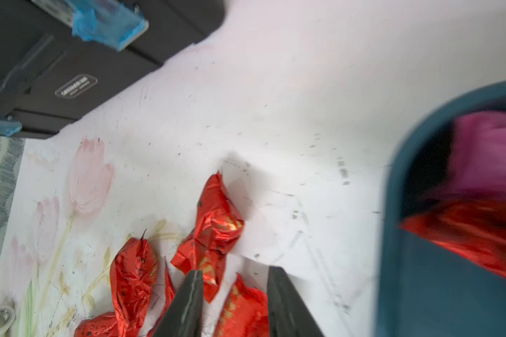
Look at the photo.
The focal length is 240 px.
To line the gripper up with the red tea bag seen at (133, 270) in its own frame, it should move 9.9 centimetres left and 11.9 centimetres down.
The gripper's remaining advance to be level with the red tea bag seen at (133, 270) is 9.6 centimetres.
